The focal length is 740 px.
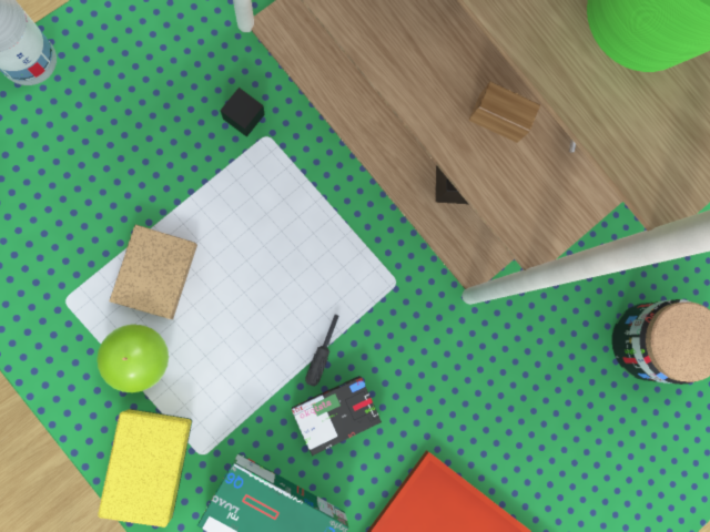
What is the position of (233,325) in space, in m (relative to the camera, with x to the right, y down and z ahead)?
(-0.128, 0.063, 0.791)

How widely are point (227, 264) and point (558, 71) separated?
0.489m

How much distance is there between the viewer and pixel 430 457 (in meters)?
0.777

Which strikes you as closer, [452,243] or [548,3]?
[548,3]

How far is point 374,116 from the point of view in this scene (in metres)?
0.822

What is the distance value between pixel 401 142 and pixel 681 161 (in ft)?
1.513

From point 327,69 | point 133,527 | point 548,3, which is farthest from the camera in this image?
point 327,69

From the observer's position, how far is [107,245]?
79.1 cm

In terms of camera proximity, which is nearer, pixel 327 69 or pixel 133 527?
pixel 133 527

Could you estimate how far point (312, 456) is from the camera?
78.4 centimetres

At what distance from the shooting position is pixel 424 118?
0.601m

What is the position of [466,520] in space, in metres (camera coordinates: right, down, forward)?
(0.119, 0.272, 0.786)

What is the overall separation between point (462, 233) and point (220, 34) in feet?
1.133

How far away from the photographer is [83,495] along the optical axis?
1.523 meters

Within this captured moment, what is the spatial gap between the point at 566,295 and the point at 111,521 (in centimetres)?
112.0

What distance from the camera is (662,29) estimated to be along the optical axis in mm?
328

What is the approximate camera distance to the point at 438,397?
0.801 m

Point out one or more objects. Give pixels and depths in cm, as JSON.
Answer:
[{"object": "jar", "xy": [669, 341], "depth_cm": 73.0}, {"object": "box", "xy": [153, 272], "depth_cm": 76.9}, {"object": "block", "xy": [504, 112], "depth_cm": 57.0}, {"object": "cube", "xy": [242, 112], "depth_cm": 78.4}]
